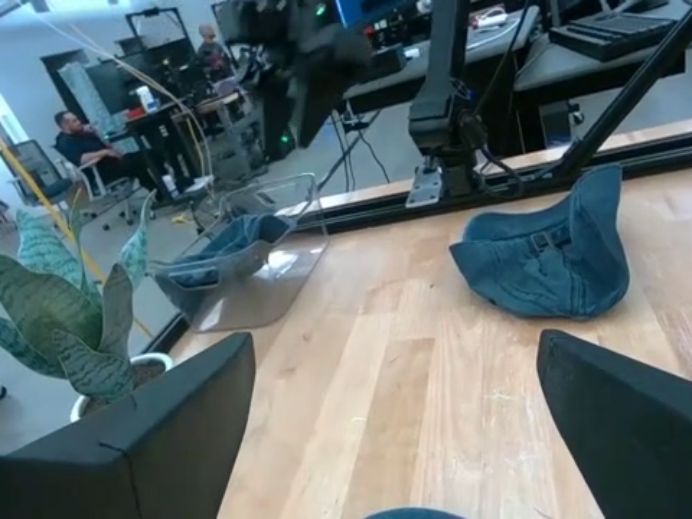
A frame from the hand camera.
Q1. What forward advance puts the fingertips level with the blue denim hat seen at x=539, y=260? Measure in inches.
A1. 14.1 inches

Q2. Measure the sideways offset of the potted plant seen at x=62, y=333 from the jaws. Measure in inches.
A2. Left: 8.6 inches

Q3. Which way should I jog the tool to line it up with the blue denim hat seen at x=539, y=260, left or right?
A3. Right

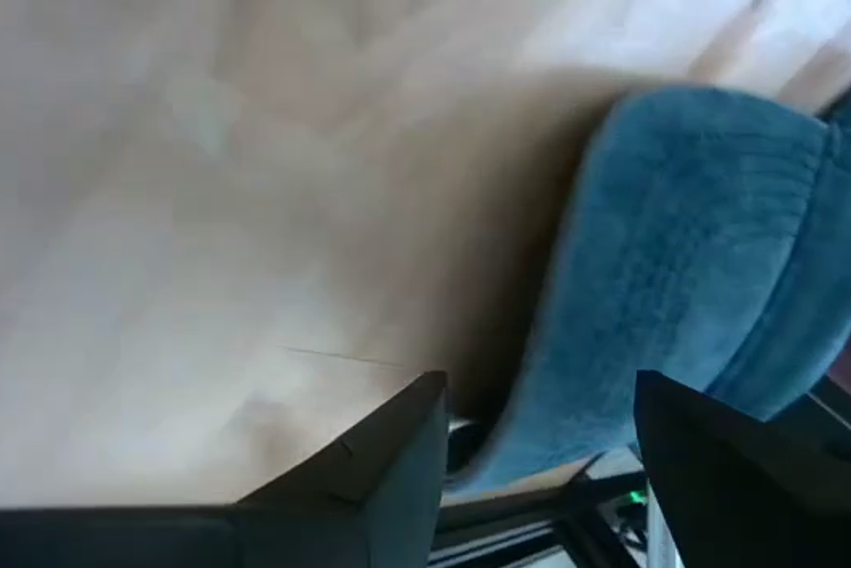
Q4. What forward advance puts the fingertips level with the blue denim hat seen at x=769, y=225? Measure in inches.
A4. 1.8 inches

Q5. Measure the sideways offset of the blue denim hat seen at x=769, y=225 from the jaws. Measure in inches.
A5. Right: 2.7 inches

